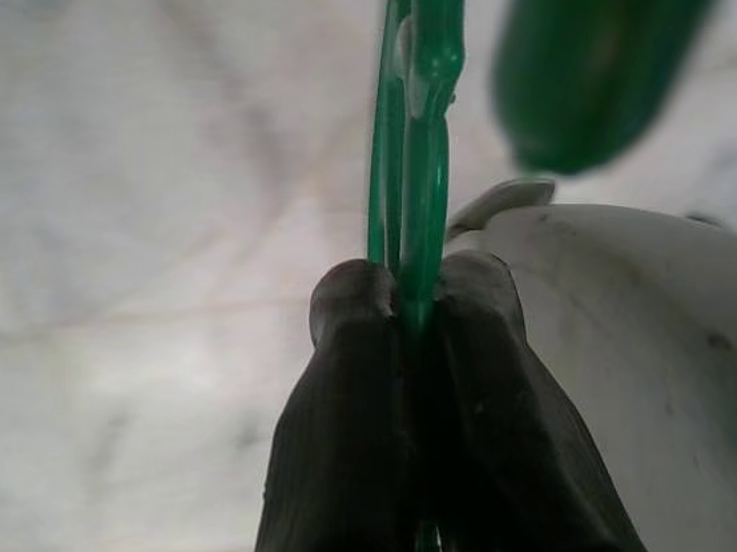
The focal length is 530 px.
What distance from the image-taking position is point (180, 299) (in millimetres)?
604

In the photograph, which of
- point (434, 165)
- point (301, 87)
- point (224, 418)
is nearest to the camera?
point (434, 165)

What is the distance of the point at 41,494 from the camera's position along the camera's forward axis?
28.74 inches

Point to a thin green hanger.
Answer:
(417,115)

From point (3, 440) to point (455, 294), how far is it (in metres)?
0.849

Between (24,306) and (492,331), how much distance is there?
71.9 cm

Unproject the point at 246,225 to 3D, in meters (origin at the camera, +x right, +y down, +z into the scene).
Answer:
(-0.133, -0.055, 0.586)

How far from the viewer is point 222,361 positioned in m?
0.624

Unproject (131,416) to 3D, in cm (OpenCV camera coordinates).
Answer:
(-29.1, 17.4, 65.6)

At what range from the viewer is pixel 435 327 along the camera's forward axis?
0.071 metres

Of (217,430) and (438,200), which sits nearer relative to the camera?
(438,200)

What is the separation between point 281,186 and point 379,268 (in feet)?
1.687

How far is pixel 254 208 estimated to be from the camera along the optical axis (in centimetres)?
58.1

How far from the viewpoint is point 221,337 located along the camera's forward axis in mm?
617

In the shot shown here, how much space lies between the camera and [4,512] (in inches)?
29.45

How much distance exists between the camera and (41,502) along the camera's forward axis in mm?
733

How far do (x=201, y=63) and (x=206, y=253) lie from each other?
201 mm

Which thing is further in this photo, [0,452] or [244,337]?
[0,452]
